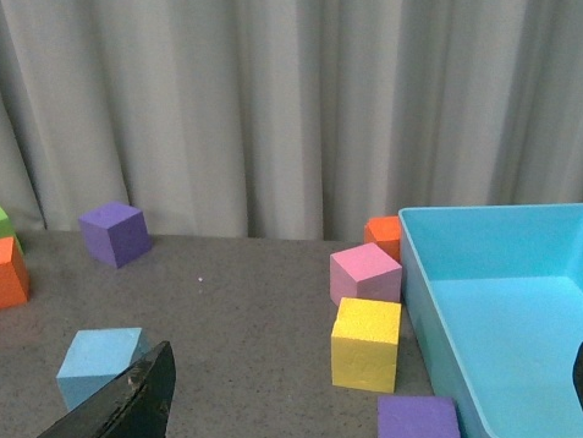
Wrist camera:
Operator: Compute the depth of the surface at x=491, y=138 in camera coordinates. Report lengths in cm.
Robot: Close to 62.4 cm.
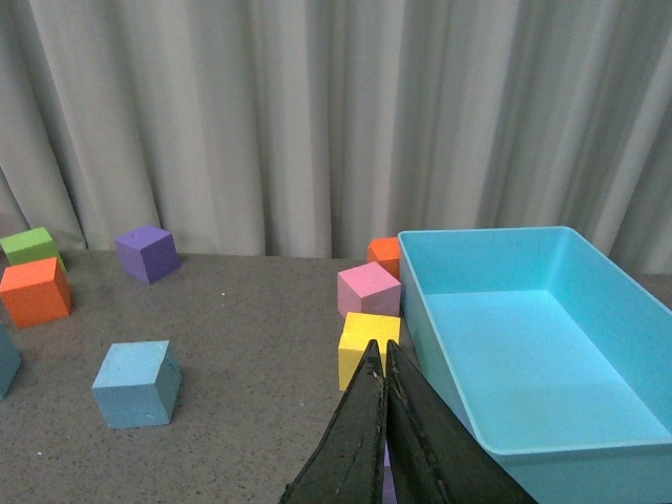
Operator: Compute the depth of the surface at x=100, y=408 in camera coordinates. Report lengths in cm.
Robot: Close to 39.5 cm.
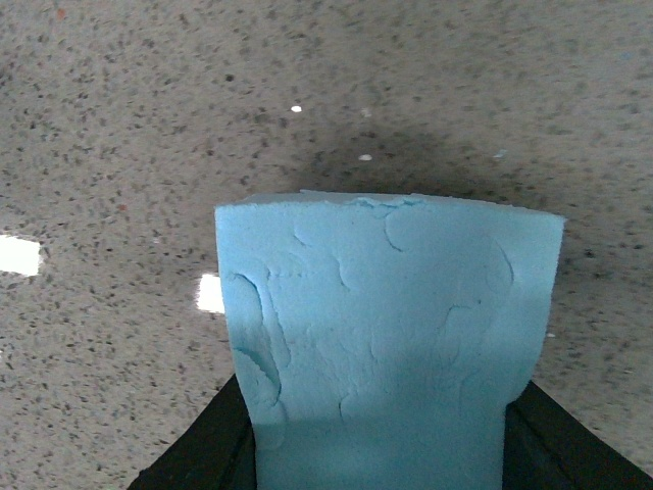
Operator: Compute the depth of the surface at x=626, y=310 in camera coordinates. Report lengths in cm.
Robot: Close to 14.2 cm.
